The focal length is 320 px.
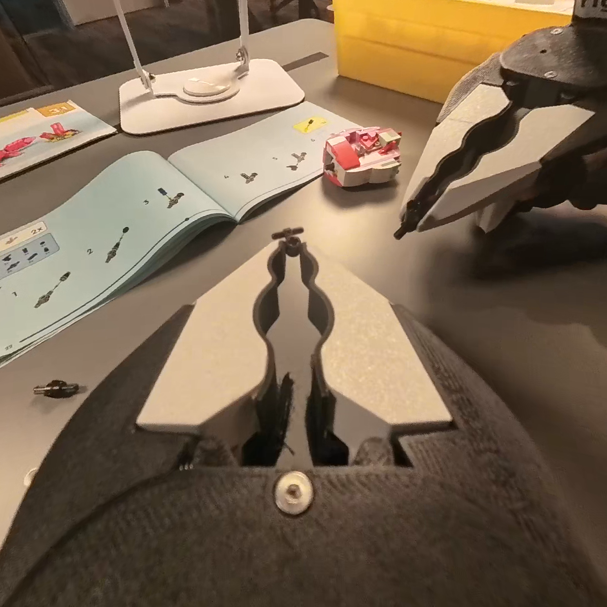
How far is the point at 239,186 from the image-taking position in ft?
0.906

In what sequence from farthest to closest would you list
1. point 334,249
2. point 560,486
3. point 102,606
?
point 334,249, point 560,486, point 102,606

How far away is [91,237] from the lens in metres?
0.246

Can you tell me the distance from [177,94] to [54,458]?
453 mm

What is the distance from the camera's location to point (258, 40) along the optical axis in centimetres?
50.8

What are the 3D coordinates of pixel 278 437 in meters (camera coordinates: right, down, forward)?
(-0.013, 0.069, 0.173)

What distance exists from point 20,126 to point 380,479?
515mm

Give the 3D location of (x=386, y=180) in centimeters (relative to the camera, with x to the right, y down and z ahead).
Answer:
(7.5, -11.3, 27.8)

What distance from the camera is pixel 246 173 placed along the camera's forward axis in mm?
291

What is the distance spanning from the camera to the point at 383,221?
260 millimetres

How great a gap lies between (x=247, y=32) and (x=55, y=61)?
3000 mm

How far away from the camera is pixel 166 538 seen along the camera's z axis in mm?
48

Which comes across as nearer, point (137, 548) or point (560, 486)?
point (137, 548)

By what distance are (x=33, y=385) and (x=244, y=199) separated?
193 millimetres

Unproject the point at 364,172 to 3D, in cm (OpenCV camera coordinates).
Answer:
(5.3, -11.6, 26.7)

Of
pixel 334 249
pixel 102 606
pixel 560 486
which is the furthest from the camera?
pixel 334 249

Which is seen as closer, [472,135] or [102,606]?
[102,606]

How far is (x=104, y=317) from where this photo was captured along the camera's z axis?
21.3 centimetres

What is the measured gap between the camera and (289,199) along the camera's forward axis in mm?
278

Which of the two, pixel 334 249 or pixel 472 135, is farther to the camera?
pixel 334 249

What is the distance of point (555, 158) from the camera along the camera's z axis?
0.154 metres

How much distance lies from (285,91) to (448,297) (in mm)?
346

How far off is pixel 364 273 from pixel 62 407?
8.04 inches
